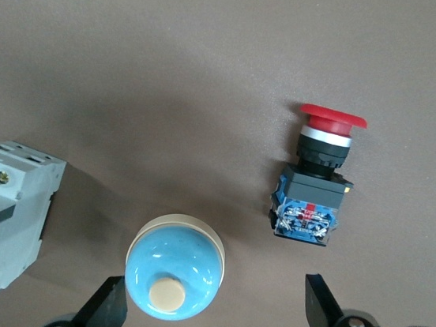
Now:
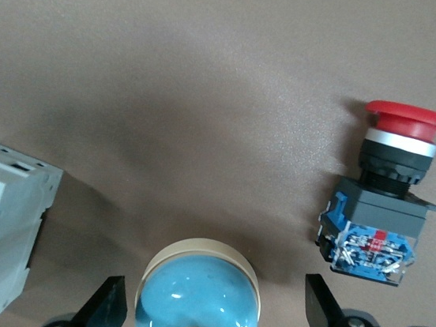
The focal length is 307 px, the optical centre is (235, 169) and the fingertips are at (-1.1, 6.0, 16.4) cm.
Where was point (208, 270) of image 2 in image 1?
[181, 237]
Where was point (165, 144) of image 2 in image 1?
[147, 139]
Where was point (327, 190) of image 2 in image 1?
[276, 174]
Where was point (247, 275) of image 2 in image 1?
[212, 240]
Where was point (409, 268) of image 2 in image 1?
[334, 232]
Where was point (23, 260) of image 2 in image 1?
[37, 233]
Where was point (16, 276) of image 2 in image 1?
[32, 246]
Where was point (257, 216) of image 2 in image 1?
[221, 195]
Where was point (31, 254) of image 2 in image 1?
[43, 229]
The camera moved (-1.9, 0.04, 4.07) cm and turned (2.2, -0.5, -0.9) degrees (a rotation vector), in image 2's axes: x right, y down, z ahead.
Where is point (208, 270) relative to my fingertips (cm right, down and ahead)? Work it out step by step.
Match in image 1: (181, 237)
Lens distortion: small
Corrected for the turn = (181, 237) rotated by (-2.2, 0.5, 0.9) degrees = (182, 249)
Shift in x = 182 − 208 = -26 px
Pixels from centre = 182 − 235 = -53 px
Depth = (focal length × move right − pixels from centre × move ahead) / shift = (307 × (-1.9) − (-53) × 4.07) / (-26) = (-583.3 − (-215.71)) / (-26) = -367.59 / (-26) = 14.1 cm
Right of the camera = (x − centre x) × depth / focal length = (208 − 235) × 14.1 / 307 = -1.2 cm
Down from the camera = (y − centre y) × depth / focal length = (270 − 169) × 14.1 / 307 = 4.6 cm
From the fingertips = (right, down, depth) − fingertips = (-1.2, 4.6, 14.1) − (-1.1, 6.0, 16.4) = (-0.1, -1.4, -2.3) cm
Between the fingers? maybe
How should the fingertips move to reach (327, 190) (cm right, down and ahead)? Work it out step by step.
Match in image 1: (276, 174)
Lens distortion: small
Corrected for the turn = (276, 174) rotated by (-2.2, 0.5, 0.9) degrees = (279, 186)
Shift in x = 279 − 327 = -48 px
Pixels from centre = 279 − 235 = 44 px
Depth = (focal length × move right − pixels from centre × move ahead) / shift = (307 × (-1.9) − 44 × 4.07) / (-48) = (-583.3 − 179.08) / (-48) = -762.38 / (-48) = 15.9 cm
Right of the camera = (x − centre x) × depth / focal length = (327 − 235) × 15.9 / 307 = 4.8 cm
Down from the camera = (y − centre y) × depth / focal length = (190 − 169) × 15.9 / 307 = 1.1 cm
From the fingertips = (right, down, depth) − fingertips = (4.8, 1.1, 15.9) − (-1.1, 6.0, 16.4) = (5.9, -4.9, -0.5) cm
Between the fingers? no
